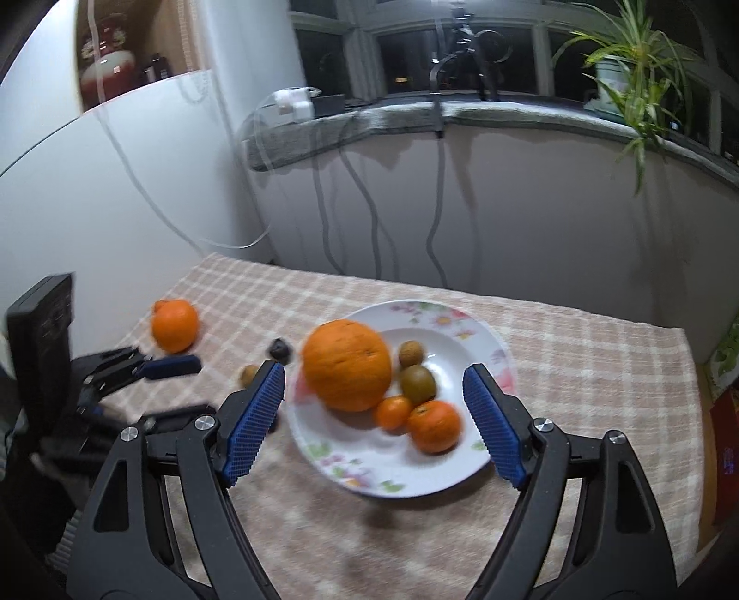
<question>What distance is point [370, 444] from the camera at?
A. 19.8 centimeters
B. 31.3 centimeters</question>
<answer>A. 19.8 centimeters</answer>
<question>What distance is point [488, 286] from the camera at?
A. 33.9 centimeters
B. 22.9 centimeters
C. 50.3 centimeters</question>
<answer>C. 50.3 centimeters</answer>
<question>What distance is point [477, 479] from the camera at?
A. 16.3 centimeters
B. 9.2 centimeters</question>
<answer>A. 16.3 centimeters</answer>
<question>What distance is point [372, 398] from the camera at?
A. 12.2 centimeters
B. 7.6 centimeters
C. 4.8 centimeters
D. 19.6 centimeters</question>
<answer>D. 19.6 centimeters</answer>
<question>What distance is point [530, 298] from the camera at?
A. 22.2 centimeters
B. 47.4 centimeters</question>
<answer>B. 47.4 centimeters</answer>
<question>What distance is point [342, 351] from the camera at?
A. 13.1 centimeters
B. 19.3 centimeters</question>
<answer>B. 19.3 centimeters</answer>
